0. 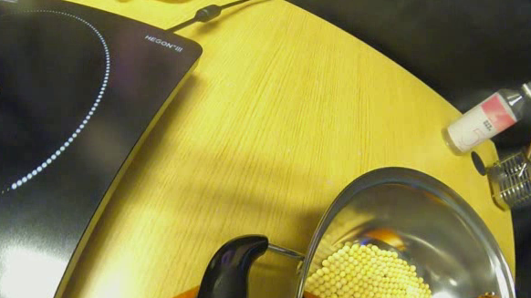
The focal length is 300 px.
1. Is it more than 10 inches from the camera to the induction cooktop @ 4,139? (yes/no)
No.
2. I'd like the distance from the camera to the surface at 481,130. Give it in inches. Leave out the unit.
14.5
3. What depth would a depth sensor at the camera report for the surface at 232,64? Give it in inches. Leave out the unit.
12.0
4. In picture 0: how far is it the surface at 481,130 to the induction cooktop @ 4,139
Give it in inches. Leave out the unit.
21.9
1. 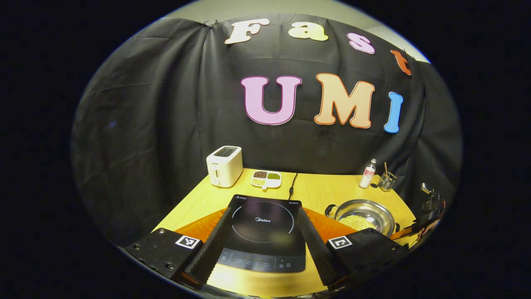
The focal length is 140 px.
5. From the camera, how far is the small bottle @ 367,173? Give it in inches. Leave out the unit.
21.3
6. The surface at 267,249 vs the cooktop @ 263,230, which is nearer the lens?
surface at 267,249
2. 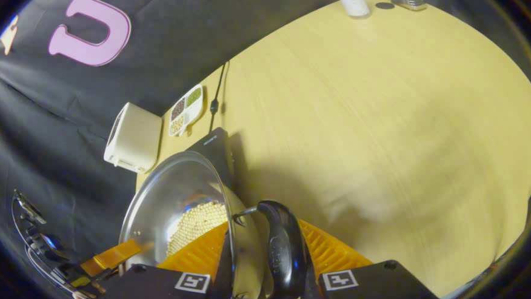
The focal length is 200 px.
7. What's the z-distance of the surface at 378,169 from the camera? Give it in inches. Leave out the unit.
9.1
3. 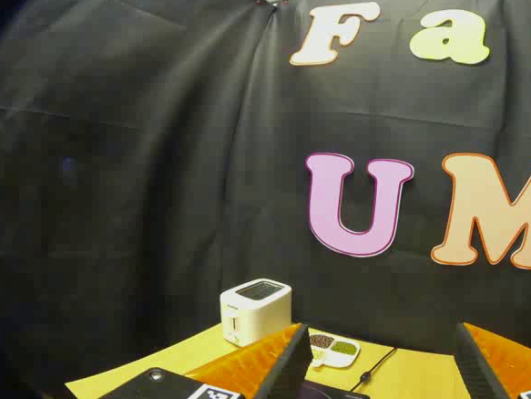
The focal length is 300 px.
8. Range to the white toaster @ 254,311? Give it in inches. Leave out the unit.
26.9
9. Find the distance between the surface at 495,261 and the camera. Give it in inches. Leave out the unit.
20.2
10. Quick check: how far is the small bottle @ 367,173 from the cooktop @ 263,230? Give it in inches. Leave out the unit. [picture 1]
23.8
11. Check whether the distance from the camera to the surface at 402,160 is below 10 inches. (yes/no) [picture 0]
No.
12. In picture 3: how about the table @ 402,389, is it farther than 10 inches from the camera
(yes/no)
Yes.
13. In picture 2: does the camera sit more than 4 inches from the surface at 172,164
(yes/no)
Yes.
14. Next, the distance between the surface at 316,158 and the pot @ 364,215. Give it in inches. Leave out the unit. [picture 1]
17.5
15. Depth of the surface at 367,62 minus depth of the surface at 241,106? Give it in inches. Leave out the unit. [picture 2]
-5.8
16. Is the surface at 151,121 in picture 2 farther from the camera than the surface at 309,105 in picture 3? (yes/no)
No.
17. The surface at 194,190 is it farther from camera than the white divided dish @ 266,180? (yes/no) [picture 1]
No.
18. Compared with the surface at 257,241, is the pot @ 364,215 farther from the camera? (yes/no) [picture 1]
Yes.
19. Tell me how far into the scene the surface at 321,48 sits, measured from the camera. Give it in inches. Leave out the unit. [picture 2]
14.6
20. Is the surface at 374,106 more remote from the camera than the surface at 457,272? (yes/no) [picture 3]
Yes.
